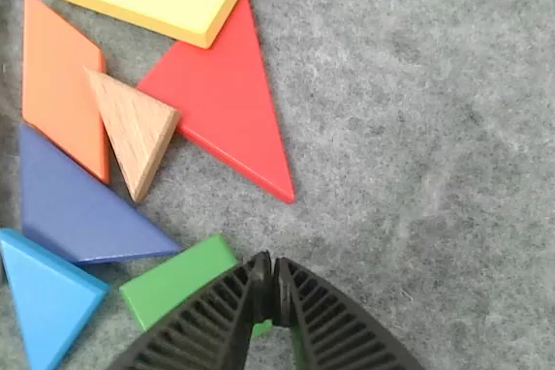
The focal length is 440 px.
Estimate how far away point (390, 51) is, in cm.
17.4
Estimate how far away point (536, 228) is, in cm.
16.4
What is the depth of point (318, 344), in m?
0.09
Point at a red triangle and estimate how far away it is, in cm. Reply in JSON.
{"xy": [225, 99], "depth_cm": 15.9}
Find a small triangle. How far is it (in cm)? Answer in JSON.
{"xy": [138, 128], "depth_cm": 15.0}
